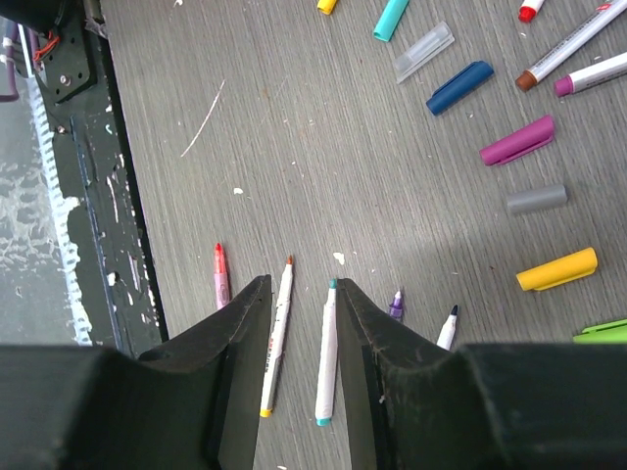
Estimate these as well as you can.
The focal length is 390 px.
Is the slim white pen at (447, 333) inside 10 centimetres of the manipulator's finger tips?
=> No
Along the tool's pointing axis, how far past the tip is the purple pen at (397, 303)? Roughly is fine. Write numbers in words.
=> Five centimetres
What is the remaining forward travel for the fingers to reach the pink pen at (220, 278)? Roughly is fine. Write numbers in words.
=> Ten centimetres
Which direction and how far sideways to align the fingertips with the purple pen at (397, 303)? Roughly is fine. Write numbers in words.
=> Six centimetres right
